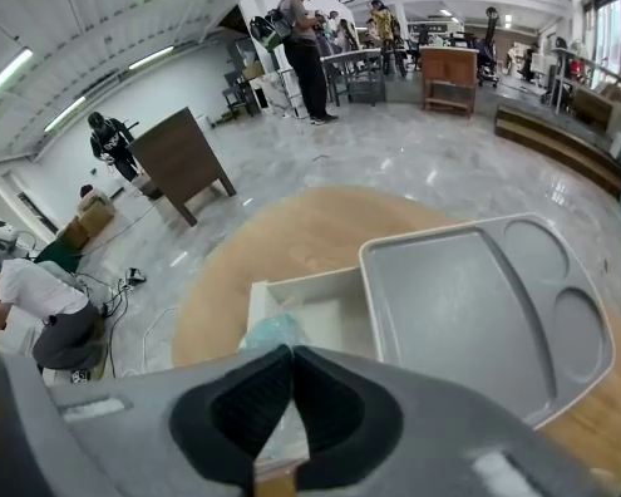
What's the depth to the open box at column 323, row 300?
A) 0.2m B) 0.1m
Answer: A)
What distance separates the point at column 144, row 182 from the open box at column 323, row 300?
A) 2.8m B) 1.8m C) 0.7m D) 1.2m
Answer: A)
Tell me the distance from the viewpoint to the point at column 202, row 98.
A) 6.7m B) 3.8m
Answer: B)
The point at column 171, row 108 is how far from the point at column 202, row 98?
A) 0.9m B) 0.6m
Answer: A)
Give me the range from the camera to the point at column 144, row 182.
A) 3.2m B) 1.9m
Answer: B)
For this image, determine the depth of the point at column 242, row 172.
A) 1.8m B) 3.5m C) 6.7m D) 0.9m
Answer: A)
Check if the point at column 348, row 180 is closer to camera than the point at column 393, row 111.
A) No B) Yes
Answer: B)
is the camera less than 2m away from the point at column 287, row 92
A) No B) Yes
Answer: A)
